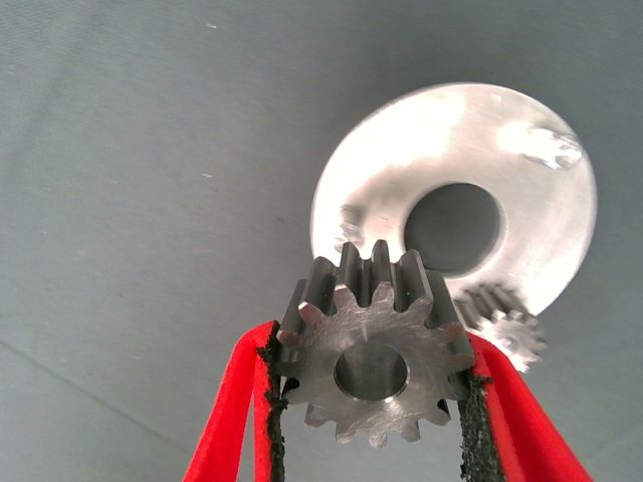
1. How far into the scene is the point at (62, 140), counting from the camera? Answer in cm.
17.8 cm
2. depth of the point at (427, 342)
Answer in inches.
3.1 in
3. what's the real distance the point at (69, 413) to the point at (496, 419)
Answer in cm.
26.6 cm
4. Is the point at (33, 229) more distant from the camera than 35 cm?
No
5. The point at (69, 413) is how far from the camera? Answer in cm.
24.0 cm
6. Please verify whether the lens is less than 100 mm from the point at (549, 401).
No
